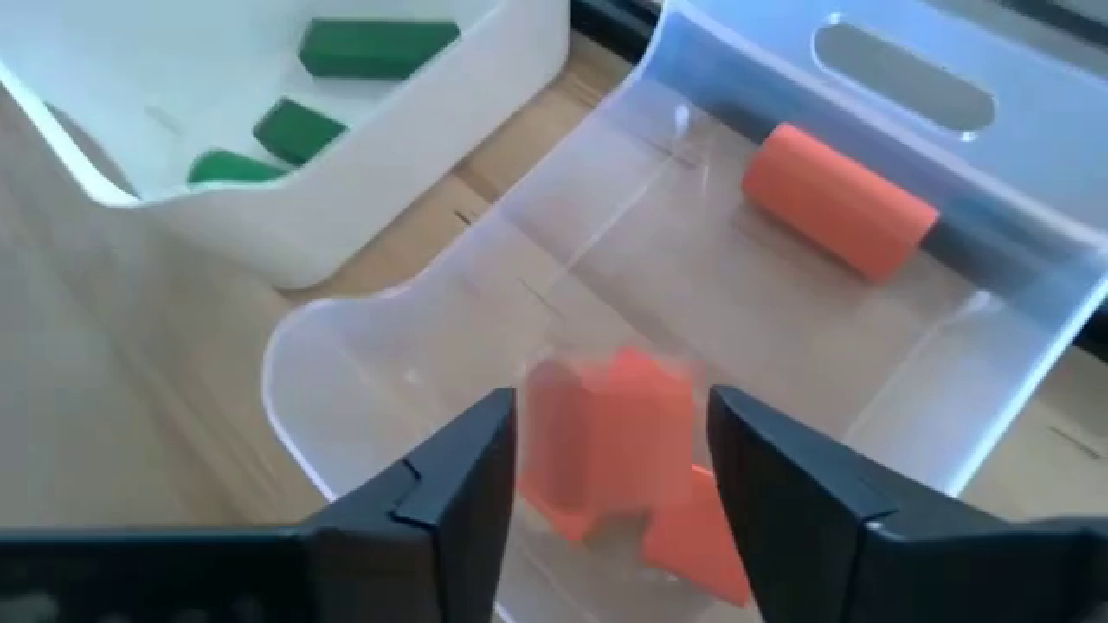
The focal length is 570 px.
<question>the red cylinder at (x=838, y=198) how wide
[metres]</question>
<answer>In reality, the red cylinder at (x=838, y=198) is 0.031 metres wide.</answer>
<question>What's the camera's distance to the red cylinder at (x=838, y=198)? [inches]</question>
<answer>The range from the camera to the red cylinder at (x=838, y=198) is 7.6 inches.</answer>
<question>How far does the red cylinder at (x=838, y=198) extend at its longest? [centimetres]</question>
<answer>Tip to tip, the red cylinder at (x=838, y=198) measures about 6.3 centimetres.</answer>
